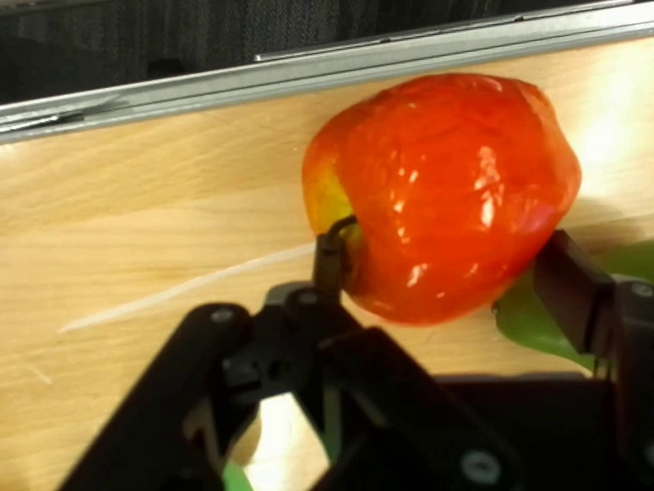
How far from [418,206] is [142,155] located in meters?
0.113

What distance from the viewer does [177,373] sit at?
0.308 feet

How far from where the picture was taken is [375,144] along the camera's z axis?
135 mm

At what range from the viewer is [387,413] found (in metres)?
0.075

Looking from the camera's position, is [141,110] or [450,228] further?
[141,110]

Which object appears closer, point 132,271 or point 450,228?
point 450,228

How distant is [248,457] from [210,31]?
0.884 m

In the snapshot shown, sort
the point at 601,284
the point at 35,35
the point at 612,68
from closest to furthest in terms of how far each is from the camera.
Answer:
the point at 601,284
the point at 612,68
the point at 35,35

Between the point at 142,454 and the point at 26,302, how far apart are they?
0.157m

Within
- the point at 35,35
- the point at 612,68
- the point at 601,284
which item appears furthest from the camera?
the point at 35,35

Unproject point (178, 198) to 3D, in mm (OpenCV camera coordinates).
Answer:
(-56, -18, 196)

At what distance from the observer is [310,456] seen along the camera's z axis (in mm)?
235

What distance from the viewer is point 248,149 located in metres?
0.191

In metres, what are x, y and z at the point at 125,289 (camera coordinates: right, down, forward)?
(-0.080, 0.017, 0.206)

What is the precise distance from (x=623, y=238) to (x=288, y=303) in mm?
167

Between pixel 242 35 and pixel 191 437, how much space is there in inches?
38.34

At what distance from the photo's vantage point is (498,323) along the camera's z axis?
21.0cm

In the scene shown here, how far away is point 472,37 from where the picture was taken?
0.618 feet

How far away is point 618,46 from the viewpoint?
0.185 m

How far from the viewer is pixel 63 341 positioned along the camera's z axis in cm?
21.2

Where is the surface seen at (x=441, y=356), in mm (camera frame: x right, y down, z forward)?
(52, 50, 224)

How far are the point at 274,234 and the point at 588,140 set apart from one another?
13.2 cm

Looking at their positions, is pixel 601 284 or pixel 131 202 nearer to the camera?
pixel 601 284
